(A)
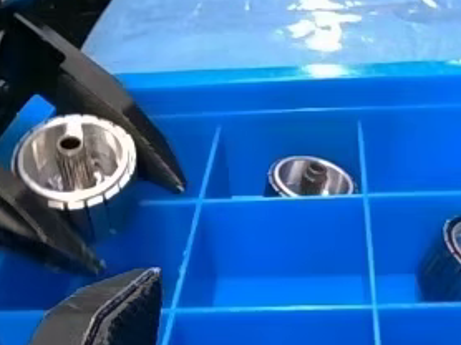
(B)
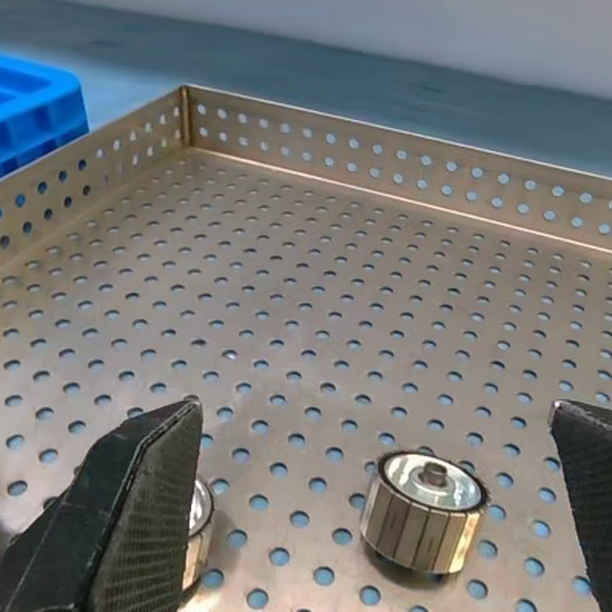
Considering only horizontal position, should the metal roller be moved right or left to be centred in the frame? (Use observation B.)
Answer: left
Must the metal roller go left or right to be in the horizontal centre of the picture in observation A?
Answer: right
